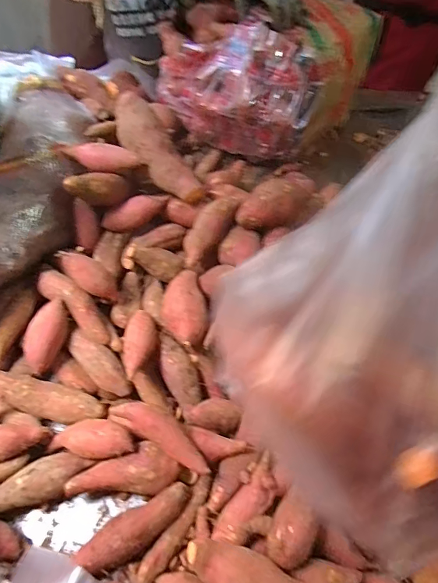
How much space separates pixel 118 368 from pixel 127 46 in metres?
1.02

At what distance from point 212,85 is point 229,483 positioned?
809 mm

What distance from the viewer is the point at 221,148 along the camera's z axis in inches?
42.11

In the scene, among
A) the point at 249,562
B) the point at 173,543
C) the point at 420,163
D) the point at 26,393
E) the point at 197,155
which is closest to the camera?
the point at 420,163

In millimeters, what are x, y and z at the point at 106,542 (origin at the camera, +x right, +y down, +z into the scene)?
(-141, 316, 525)

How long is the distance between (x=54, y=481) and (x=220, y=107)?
2.609 ft

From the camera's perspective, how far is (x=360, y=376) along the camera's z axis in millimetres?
261

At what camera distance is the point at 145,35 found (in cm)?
119.6

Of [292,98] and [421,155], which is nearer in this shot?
[421,155]

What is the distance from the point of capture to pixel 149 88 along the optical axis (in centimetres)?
118.3

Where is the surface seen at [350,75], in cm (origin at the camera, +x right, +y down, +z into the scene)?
(30.7, -50.2, 97.2)

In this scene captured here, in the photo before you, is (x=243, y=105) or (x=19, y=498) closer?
(x=19, y=498)

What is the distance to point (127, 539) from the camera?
0.53 m

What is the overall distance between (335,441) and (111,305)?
1.660 ft

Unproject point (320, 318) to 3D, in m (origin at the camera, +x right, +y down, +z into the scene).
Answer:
(0.068, 0.018, 0.278)

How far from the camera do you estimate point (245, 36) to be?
914 mm

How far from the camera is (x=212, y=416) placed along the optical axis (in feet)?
2.01

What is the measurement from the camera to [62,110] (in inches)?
32.61

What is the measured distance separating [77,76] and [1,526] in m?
0.90

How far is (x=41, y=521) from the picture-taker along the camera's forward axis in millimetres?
570

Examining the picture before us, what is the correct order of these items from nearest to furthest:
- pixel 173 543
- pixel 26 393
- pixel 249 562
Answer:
pixel 249 562, pixel 173 543, pixel 26 393

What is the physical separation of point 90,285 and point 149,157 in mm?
254
